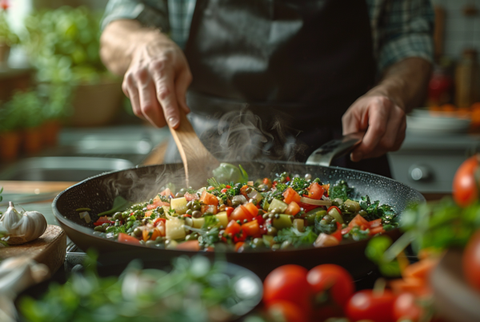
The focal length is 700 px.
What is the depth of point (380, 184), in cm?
67.0
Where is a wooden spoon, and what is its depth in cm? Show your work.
Pixel: (193, 152)
Endpoints: (179, 111), (204, 180)
Apparent size = √((204 - 179)² + (180 - 111)²) = 73 px
Real size ≈ 7.6 cm
Distance from the camera = focal length · real size / apparent size = 700 · 7.6 / 73 = 72.9 cm
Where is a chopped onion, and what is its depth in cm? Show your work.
Pixel: (315, 201)
Endpoints: (300, 200), (331, 203)
Apparent size = √((331 - 300)² + (203 - 200)²) = 31 px
Real size ≈ 2.8 cm
Distance from the camera = focal length · real size / apparent size = 700 · 2.8 / 31 = 63.2 cm
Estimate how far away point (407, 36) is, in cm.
90.4
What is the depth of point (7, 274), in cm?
46.9
